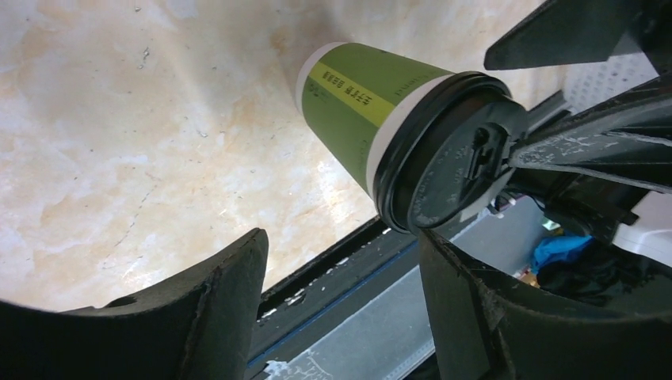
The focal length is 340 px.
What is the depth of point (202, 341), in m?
0.08
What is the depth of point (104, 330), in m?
0.05
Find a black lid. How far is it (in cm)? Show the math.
Pixel: (441, 165)
Opposite edges: (386, 223), (505, 87)
Apparent size = √((505 − 386)² + (223 − 87)²) = 181 px
Physical size ≈ 7.9 cm
Distance from the camera = focal length × physical size ÷ apparent size = 340 × 7.9 ÷ 181 = 14.8 cm
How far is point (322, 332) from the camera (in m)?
0.43
